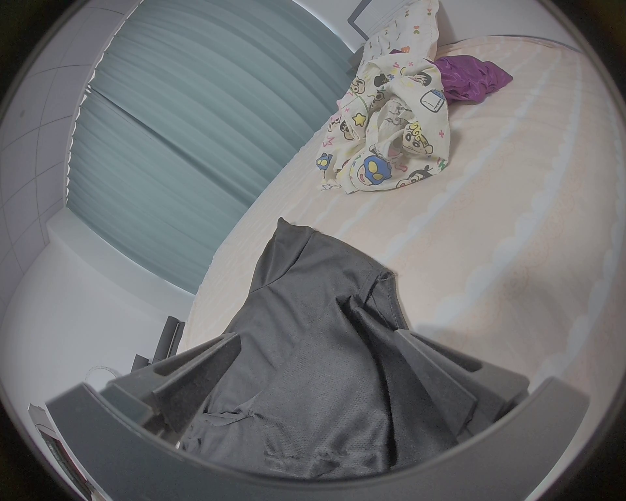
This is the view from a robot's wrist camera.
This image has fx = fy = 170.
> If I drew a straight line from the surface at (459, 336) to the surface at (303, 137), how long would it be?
162.3 cm.
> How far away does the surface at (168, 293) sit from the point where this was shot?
186.9 cm.
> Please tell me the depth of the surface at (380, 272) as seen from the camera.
13.9 cm.
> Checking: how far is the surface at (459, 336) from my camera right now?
7.7 cm.
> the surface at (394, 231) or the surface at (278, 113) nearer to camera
The surface at (394, 231).
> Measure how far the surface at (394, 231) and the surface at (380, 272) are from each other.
5.2 cm.
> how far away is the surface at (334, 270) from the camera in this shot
18.9 cm.
